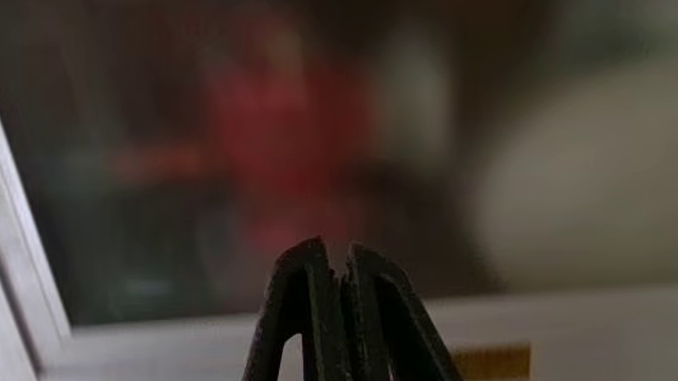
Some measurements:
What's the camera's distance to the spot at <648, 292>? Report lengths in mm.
566mm
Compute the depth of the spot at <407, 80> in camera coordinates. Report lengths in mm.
500mm
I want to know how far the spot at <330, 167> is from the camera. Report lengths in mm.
524mm
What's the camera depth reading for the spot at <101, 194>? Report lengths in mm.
529mm
